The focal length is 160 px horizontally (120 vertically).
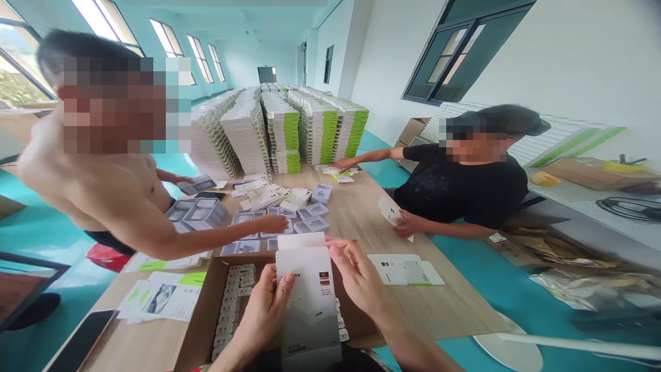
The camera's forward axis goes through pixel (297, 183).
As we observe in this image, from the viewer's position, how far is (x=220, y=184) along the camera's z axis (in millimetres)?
975

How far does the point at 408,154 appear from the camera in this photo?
1018 mm

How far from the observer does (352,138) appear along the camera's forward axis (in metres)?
1.037

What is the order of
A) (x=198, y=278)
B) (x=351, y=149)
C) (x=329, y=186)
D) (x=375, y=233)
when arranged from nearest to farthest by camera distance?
1. (x=198, y=278)
2. (x=375, y=233)
3. (x=329, y=186)
4. (x=351, y=149)

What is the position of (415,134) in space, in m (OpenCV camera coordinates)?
(1.480, -0.827, 2.018)

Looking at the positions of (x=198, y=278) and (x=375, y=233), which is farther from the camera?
(x=375, y=233)

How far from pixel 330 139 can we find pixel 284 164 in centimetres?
36.4

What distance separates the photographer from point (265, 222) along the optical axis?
519 millimetres

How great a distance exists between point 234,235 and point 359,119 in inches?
40.33

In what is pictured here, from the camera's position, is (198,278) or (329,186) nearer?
(198,278)

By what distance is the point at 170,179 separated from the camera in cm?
75.4

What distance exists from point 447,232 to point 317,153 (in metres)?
0.862

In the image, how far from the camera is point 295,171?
108.1 centimetres

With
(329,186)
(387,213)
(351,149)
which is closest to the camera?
(387,213)

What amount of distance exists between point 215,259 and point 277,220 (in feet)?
0.731

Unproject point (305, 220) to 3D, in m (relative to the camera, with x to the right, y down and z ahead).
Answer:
(0.038, 0.227, 0.740)

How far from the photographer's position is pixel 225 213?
77.8 cm

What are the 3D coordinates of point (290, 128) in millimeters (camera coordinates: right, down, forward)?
(-44, -436, 953)

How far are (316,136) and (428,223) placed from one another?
816 millimetres

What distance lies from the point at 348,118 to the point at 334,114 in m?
0.088

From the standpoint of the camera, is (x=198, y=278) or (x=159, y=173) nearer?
(x=198, y=278)

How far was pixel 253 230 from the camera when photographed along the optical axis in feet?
1.695

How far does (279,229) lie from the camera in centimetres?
57.6
